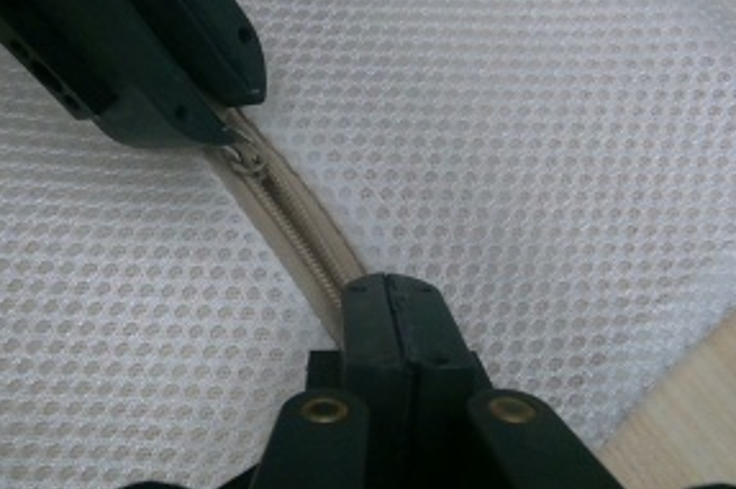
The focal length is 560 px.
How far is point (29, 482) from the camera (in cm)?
10.0
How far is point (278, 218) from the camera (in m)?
0.12
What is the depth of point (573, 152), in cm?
12.6
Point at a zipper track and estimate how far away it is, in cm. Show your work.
Location: (267, 188)
Edges: (267, 238), (319, 202)
Apparent size = √((319 − 267)² + (238 − 202)²) = 63 px
Real size ≈ 1.3 cm
Depth = focal length × real size / apparent size = 560 × 1.3 / 63 = 11.6 cm
